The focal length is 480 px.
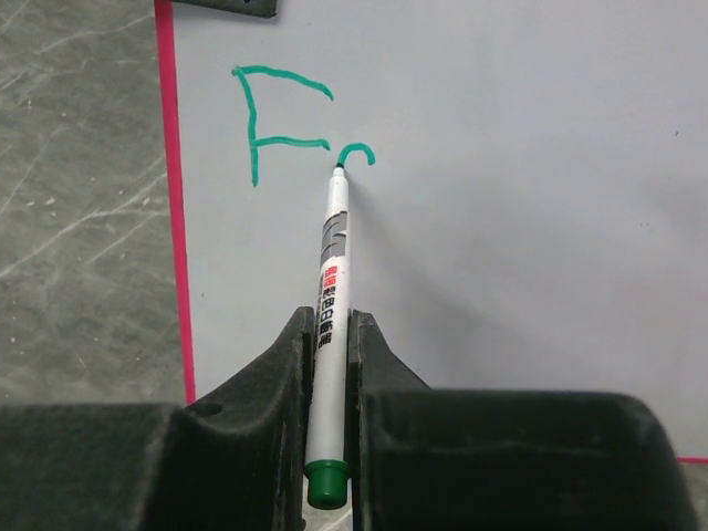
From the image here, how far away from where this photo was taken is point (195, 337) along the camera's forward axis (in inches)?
10.19

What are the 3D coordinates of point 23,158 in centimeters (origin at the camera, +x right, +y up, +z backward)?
(-25.0, 8.1, -36.1)

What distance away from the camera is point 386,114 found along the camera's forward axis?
0.187 meters

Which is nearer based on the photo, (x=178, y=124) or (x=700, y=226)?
(x=178, y=124)

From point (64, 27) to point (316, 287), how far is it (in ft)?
1.104

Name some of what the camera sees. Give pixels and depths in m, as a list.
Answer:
- marker (333, 277): 0.146 m
- whiteboard (566, 243): 0.230 m

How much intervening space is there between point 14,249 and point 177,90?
0.250m

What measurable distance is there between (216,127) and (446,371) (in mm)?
186

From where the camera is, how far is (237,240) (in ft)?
0.726

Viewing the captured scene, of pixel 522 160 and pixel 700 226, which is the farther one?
pixel 700 226

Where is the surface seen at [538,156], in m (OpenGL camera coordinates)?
(0.077, 0.046, -0.200)

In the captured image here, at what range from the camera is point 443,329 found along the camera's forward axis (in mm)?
263

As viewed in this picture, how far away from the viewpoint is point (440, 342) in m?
0.269

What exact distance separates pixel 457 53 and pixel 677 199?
127mm

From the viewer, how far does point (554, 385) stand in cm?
29.8

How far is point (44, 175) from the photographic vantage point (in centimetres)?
36.1

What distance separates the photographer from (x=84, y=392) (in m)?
0.331

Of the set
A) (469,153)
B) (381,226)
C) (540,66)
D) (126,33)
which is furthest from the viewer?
(126,33)
